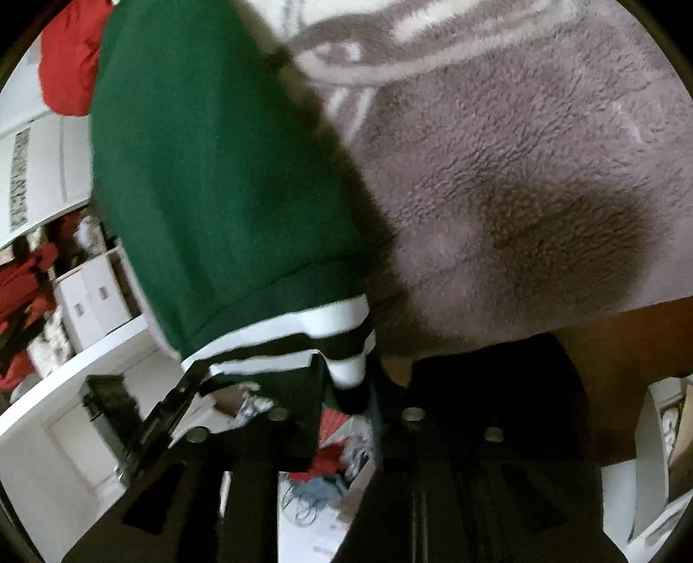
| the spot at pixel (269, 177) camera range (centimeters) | 9.3 |
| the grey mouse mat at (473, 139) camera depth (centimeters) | no grey mouse mat in this image |
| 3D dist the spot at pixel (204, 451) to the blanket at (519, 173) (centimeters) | 13.7 |
